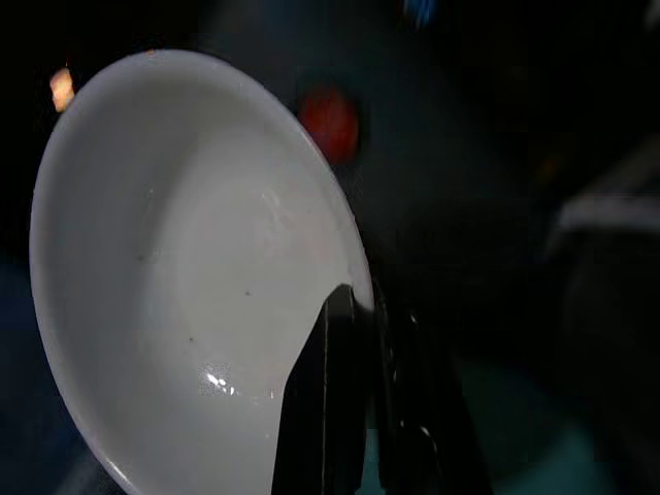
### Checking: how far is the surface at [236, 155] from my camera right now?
12.9 cm

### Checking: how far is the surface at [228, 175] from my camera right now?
13.6 cm

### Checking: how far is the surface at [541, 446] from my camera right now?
20.0 cm

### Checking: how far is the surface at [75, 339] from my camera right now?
15.7 cm

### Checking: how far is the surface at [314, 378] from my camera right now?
7.5 cm

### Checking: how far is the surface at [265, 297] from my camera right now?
14.2 cm

